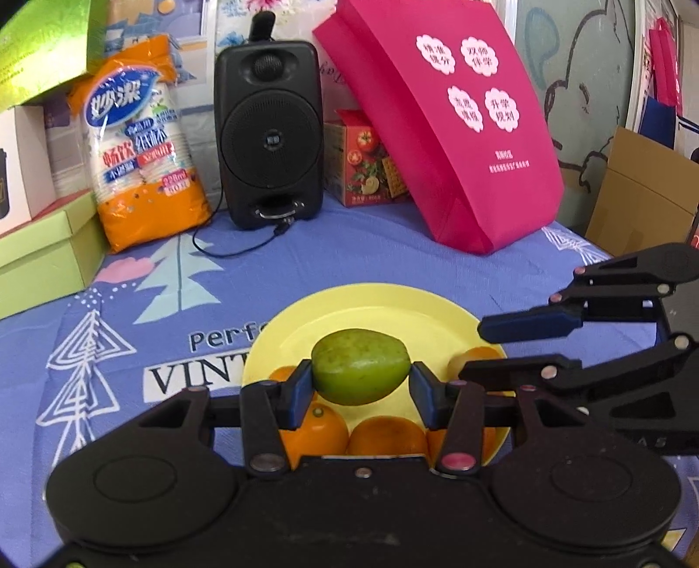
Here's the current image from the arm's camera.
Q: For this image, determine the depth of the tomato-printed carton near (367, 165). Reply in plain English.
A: The image puts the tomato-printed carton near (367, 165) at a depth of 16 in.
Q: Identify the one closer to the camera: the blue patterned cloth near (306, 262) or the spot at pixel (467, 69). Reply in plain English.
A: Of the two, the blue patterned cloth near (306, 262) and the spot at pixel (467, 69), the one nearest the camera is the blue patterned cloth near (306, 262).
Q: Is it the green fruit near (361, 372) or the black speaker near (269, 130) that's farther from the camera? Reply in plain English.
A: Depth comparison of the green fruit near (361, 372) and the black speaker near (269, 130): the farther is the black speaker.
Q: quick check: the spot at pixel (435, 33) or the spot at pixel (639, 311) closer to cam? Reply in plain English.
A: For the spot at pixel (435, 33) versus the spot at pixel (639, 311), closer to the camera is the spot at pixel (639, 311).
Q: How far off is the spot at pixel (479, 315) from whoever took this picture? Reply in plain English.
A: The estimated depth of the spot at pixel (479, 315) from the camera is 11 in.
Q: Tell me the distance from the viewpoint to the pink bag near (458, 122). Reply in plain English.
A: Measured from the camera, the pink bag near (458, 122) is 14 in away.
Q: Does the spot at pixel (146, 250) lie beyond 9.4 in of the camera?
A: Yes
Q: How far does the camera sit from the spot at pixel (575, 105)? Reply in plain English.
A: The distance from the camera to the spot at pixel (575, 105) is 27 in.
